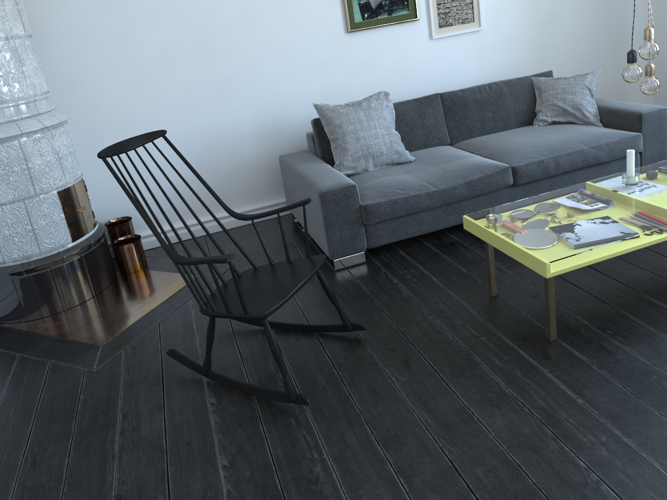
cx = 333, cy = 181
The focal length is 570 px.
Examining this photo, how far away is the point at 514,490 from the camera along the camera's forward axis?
1669mm

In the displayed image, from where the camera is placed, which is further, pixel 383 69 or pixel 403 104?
pixel 383 69

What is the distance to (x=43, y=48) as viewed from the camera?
3527mm

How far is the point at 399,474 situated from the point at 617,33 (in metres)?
4.29

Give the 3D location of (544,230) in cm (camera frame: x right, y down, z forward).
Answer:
(412, 95, 1122)

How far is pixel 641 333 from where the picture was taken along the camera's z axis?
2.28m

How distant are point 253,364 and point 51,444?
0.81 meters

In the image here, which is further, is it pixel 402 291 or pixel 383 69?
pixel 383 69

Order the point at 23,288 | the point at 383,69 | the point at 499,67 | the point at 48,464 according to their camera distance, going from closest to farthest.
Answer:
the point at 48,464
the point at 23,288
the point at 383,69
the point at 499,67

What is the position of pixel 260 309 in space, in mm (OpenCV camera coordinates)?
(-269, 474, 2126)

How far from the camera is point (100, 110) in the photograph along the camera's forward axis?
371cm

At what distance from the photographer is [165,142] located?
388 centimetres

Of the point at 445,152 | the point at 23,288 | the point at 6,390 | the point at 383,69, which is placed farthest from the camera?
the point at 383,69

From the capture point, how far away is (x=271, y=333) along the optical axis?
84.1 inches

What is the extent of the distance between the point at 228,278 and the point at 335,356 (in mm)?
1116

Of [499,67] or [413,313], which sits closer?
[413,313]

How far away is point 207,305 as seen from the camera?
235cm

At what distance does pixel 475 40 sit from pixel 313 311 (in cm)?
263

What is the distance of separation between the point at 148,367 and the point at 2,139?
1.43m

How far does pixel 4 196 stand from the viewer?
9.94 feet

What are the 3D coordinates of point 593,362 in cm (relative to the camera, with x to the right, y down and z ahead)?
(98, 68, 215)

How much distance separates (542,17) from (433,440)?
3660mm

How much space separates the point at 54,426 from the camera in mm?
2275
